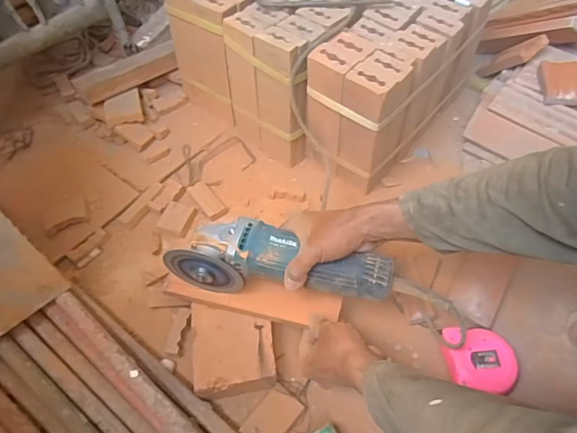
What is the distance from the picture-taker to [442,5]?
66.6 centimetres

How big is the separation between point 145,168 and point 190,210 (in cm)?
12.6

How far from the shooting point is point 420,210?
18.21 inches

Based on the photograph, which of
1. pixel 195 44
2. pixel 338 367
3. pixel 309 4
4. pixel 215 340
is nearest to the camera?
pixel 338 367

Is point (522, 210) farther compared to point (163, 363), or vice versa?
point (163, 363)

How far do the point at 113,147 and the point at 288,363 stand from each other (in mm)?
495

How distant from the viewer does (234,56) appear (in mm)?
692

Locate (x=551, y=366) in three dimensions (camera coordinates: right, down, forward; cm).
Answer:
(34.6, 19.7, 58.4)

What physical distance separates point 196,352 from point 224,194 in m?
0.283

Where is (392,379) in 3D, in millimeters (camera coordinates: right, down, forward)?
(93, 145, 403)

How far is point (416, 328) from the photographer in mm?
625

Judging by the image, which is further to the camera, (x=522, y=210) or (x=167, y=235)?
(x=167, y=235)

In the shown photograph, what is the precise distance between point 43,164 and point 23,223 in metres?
0.122

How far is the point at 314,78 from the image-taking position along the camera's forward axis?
2.073 feet

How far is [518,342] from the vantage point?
61.0cm

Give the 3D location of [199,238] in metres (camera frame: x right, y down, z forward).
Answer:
(-0.107, 0.026, 0.554)

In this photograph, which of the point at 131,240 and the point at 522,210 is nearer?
the point at 522,210

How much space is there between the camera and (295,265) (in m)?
0.513

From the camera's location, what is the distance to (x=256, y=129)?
2.524 feet

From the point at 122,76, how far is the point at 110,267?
14.06 inches

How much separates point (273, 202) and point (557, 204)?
17.77 inches

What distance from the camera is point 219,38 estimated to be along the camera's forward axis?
695 millimetres

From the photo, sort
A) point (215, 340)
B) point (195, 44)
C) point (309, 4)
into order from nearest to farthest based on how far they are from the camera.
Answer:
point (215, 340), point (309, 4), point (195, 44)
